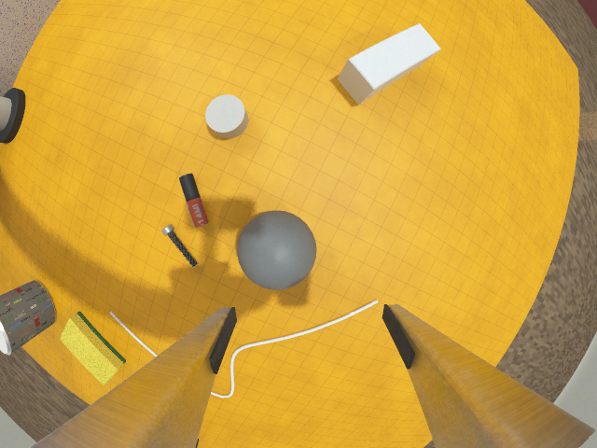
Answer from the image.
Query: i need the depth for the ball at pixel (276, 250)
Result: 7.0 inches.
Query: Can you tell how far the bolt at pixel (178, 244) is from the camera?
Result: 8.9 inches.
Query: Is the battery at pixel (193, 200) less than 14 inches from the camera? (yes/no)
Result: Yes.
